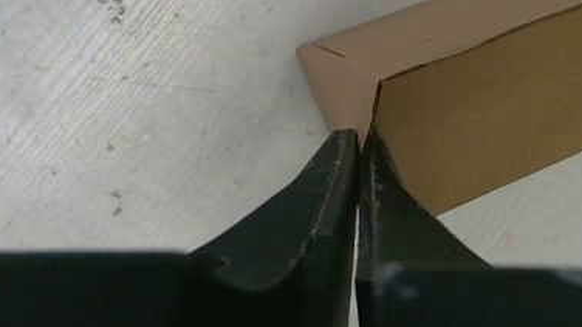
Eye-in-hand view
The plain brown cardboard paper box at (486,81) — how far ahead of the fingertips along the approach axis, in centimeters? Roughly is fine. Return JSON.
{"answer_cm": 3}
